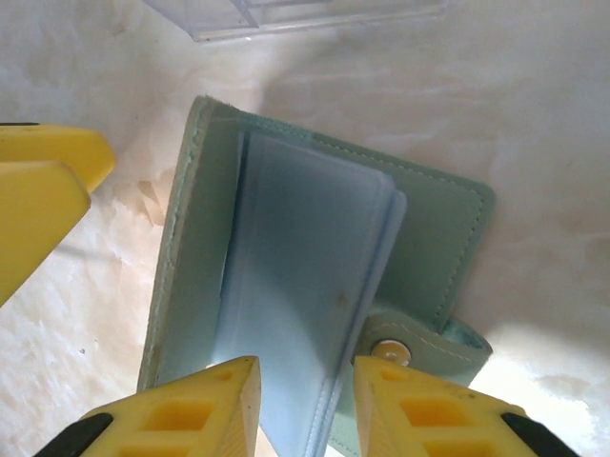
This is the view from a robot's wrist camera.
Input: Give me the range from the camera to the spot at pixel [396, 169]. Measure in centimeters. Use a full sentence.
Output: Looking through the camera, the spot at pixel [396, 169] is about 11.3 centimetres away.
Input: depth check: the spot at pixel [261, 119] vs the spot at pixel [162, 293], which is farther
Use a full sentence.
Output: When the spot at pixel [261, 119] and the spot at pixel [162, 293] are compared by camera distance, the farther is the spot at pixel [261, 119].
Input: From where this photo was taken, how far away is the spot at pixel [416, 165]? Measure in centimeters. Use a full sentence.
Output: Relative to the camera, the spot at pixel [416, 165] sits at a depth of 11.2 centimetres.
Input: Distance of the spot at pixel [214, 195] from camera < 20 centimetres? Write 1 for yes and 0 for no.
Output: 1
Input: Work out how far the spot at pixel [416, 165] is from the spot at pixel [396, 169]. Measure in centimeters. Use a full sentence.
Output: The 3D distance between the spot at pixel [416, 165] and the spot at pixel [396, 169] comes to 0.6 centimetres.
